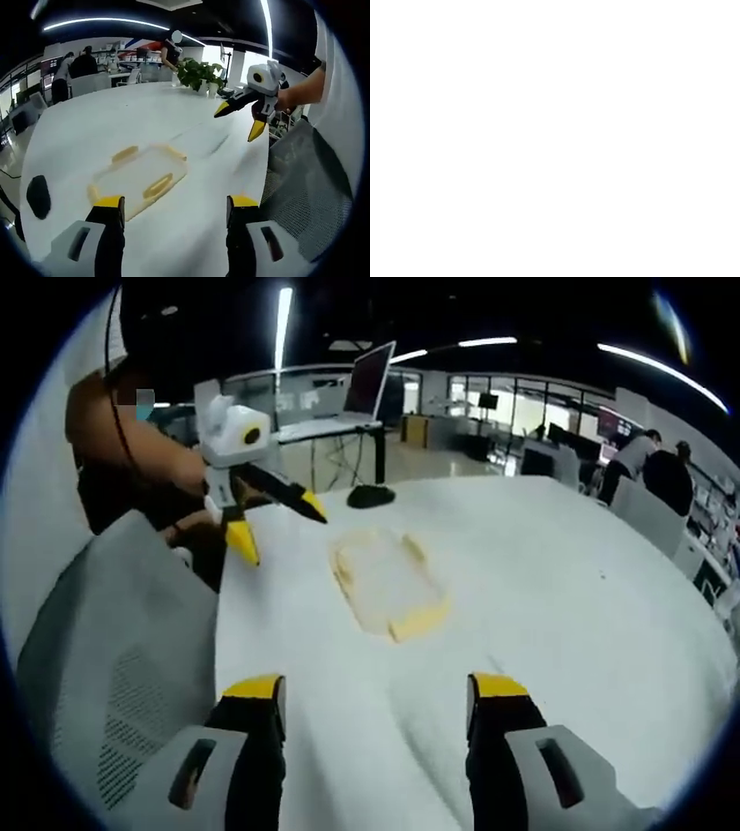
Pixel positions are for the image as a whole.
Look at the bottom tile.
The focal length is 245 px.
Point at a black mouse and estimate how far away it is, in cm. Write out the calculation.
Pixel: (371, 495)
Edge pixels: (348, 496), (395, 496)
Size in the image = 395 - 348 = 47 px
Real size ≈ 9.6 cm
Depth = focal length * real size / size in the image = 245 * 9.6 / 47 = 50.0 cm
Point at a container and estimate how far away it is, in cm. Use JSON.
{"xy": [387, 579], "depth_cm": 30.9}
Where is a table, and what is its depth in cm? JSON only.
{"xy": [556, 577], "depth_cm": 30.8}
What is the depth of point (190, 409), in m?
3.432
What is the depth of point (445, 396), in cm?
458.0
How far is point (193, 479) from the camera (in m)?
0.228
